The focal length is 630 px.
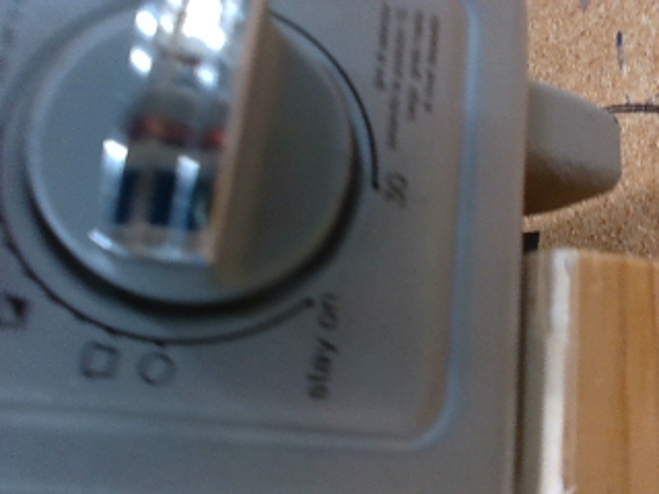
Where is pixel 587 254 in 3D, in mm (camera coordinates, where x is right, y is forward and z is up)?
(33, 84, -1)

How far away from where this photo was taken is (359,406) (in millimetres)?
72

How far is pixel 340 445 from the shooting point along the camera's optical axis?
7.1cm

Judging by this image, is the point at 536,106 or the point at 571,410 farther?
the point at 536,106

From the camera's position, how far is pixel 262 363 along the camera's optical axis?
7.1cm

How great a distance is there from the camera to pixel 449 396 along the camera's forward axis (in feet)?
0.247

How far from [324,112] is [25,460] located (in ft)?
0.160

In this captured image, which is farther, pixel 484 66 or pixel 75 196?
pixel 484 66

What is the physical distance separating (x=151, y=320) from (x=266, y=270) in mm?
14

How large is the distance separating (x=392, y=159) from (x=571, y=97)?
49mm

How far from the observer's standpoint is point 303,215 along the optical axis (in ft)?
0.234

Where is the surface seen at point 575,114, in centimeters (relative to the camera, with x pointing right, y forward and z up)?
(4.1, 11.0, 2.3)

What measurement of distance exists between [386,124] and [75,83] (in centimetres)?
3.7

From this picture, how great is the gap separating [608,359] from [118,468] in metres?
0.060

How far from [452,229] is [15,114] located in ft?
0.173

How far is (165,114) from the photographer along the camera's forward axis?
54mm

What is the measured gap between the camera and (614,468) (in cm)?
7.8

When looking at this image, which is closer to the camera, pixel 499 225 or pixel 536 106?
pixel 499 225

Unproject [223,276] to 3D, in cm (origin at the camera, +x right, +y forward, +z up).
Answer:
(-1.3, 6.9, -0.4)

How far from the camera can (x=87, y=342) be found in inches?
2.64

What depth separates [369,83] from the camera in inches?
3.21
